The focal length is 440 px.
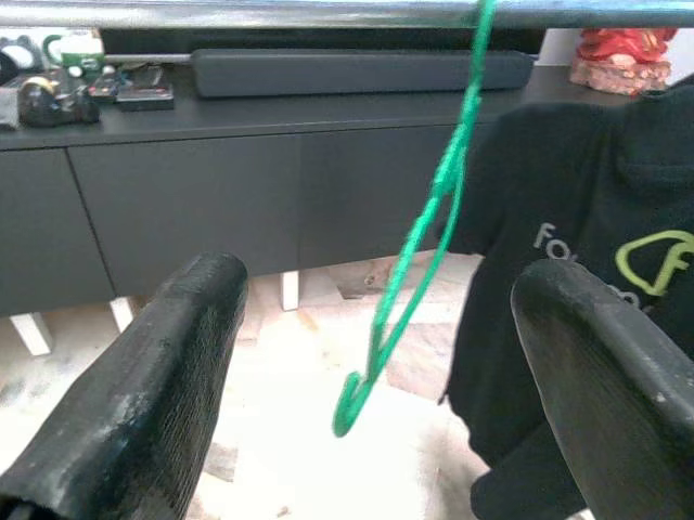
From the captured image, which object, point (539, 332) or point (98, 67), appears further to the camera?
point (98, 67)

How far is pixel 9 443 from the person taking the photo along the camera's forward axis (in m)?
0.83

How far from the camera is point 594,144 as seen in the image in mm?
373

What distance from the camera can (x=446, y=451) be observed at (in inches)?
34.61

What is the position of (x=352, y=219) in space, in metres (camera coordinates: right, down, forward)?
(0.005, -0.088, 0.921)

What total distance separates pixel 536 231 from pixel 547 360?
386mm

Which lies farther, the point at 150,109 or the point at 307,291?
the point at 307,291

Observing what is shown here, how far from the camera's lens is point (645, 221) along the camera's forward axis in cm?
36.3

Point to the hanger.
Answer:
(434, 206)

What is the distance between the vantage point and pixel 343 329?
111.3 cm

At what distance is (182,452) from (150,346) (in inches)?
0.68

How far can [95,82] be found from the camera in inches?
32.22

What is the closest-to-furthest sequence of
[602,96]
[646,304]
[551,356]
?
1. [551,356]
2. [646,304]
3. [602,96]

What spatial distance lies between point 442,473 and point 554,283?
868 millimetres

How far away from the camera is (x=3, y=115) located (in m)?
0.65

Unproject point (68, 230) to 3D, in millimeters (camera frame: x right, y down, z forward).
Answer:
(-480, -53, 735)

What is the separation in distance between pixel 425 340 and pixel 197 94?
0.76m

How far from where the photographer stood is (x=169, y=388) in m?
0.06
